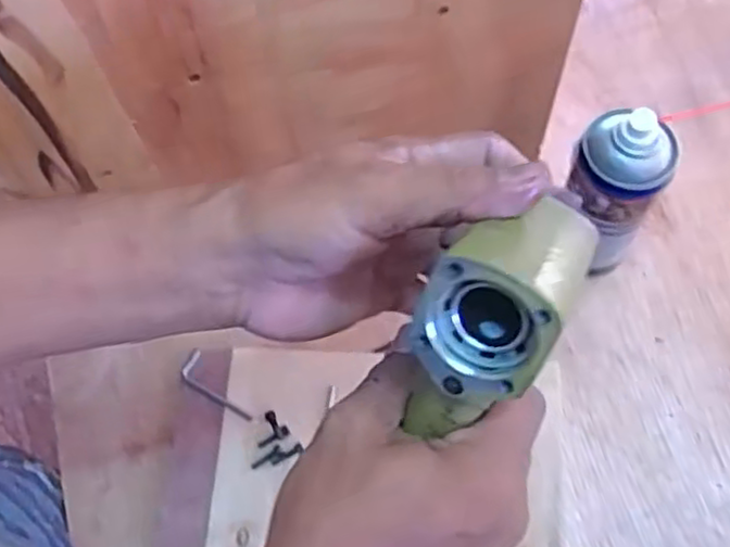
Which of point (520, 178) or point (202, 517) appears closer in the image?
point (520, 178)

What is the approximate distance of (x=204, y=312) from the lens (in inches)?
11.77

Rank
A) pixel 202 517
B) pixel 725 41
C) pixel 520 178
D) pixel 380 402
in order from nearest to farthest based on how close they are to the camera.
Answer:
1. pixel 520 178
2. pixel 380 402
3. pixel 202 517
4. pixel 725 41

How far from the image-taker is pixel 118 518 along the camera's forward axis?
0.552 metres

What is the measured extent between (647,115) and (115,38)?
31.4 centimetres

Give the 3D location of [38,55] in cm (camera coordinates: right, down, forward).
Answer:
(-15.6, -10.4, 36.2)

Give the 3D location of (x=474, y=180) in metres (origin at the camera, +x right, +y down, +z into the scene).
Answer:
(0.038, -0.032, 0.257)

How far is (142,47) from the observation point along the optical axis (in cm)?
37.7

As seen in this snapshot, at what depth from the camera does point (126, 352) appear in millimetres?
598

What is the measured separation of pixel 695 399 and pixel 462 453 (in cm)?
36.6

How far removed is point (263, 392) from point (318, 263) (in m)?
0.311

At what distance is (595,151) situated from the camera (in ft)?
1.584

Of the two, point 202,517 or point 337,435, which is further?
point 202,517

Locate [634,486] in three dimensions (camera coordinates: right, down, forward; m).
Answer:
(0.196, 0.155, 0.533)

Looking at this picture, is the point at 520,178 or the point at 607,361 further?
the point at 607,361

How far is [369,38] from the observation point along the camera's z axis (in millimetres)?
424

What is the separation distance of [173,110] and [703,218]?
17.05 inches

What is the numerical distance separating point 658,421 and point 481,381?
1.189 ft

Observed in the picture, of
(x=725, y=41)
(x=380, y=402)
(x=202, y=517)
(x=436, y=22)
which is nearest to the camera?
(x=380, y=402)

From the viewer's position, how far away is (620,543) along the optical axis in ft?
1.696

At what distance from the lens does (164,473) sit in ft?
1.819

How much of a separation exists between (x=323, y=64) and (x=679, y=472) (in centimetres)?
38.2

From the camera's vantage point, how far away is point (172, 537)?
1.725 feet
